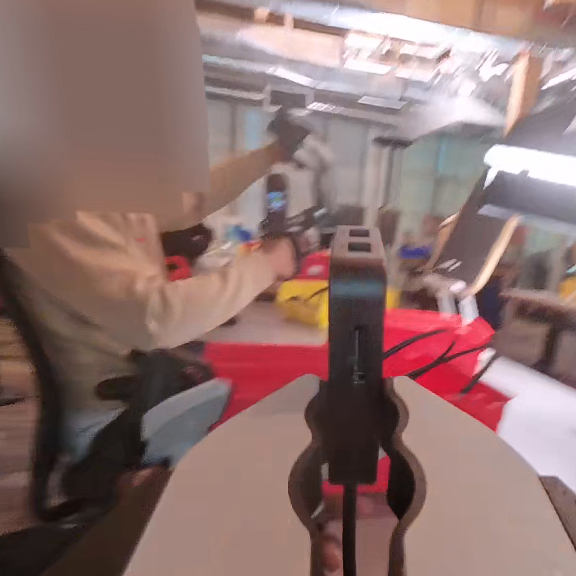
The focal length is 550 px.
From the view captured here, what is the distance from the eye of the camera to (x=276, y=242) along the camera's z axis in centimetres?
105.4

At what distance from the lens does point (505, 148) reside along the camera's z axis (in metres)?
0.912

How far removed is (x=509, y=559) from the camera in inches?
2.68

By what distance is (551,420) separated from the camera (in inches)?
29.83

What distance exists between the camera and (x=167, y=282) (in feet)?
3.280

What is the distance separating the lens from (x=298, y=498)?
86mm

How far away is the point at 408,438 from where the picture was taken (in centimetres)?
9.8

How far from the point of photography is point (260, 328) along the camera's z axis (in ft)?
4.448
